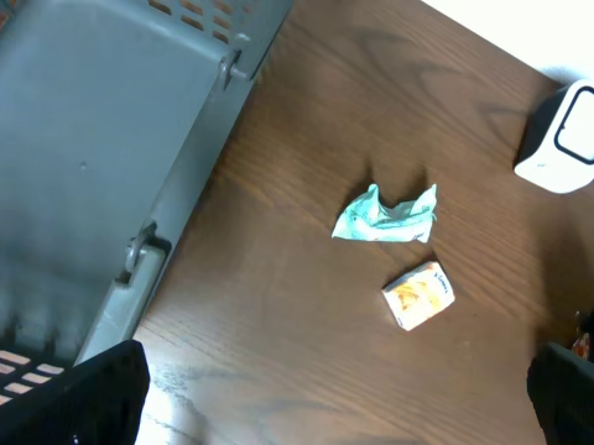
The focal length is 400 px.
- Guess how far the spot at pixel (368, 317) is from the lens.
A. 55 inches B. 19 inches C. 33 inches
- B
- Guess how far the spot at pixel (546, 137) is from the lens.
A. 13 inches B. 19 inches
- B
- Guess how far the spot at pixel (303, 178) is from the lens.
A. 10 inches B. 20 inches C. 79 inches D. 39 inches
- B
